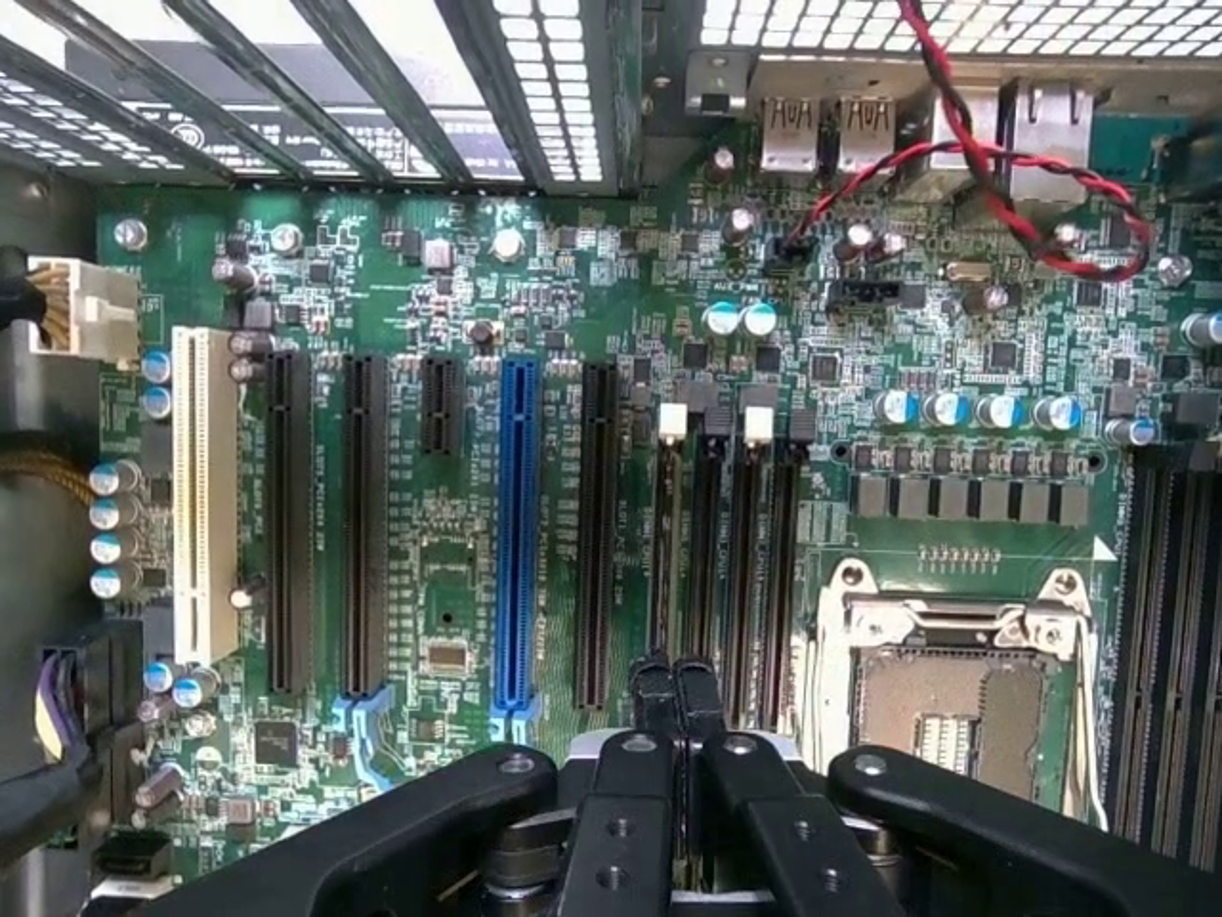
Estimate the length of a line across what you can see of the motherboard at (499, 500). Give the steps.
Real span ≈ 27.1 cm
Edges: (98, 526), (1133, 461)
Span in pixels = √((1133 − 98)² + (526 − 461)²) = 1037 px
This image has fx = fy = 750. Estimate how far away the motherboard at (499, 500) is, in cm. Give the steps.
Distance = focal length × real span ÷ span in pixels = 750 × 27.1 ÷ 1037 = 19.6 cm
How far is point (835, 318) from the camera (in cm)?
19.4
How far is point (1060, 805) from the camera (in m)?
0.20
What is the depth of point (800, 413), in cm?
17.9
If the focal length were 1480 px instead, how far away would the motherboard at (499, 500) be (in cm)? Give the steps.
Distance = focal length × real span ÷ span in pixels = 1480 × 27.1 ÷ 1037 = 38.7 cm
